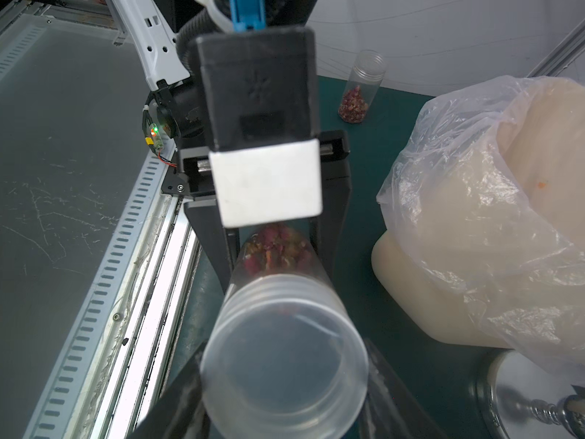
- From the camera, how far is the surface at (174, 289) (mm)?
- 370 mm
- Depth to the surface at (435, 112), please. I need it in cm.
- 26.8 cm
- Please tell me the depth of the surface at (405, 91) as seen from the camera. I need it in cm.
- 68.2 cm
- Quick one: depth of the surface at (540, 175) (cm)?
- 32.8 cm
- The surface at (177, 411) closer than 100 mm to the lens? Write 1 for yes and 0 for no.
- 1
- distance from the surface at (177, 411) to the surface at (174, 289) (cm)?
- 34.0 cm
